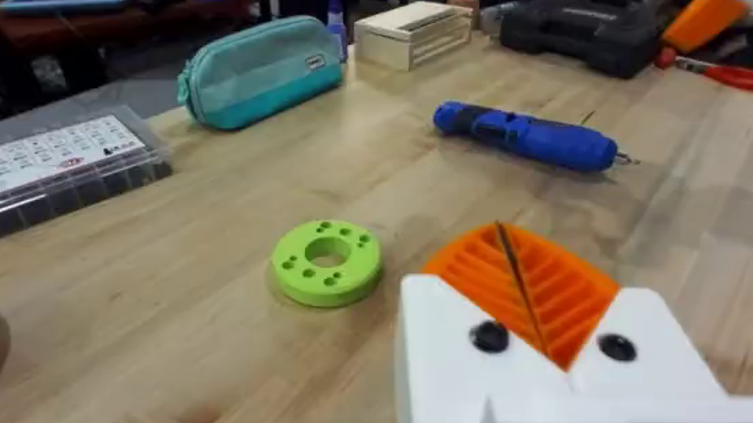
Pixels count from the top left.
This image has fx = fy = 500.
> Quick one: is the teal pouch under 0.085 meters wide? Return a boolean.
false
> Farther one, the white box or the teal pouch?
white box
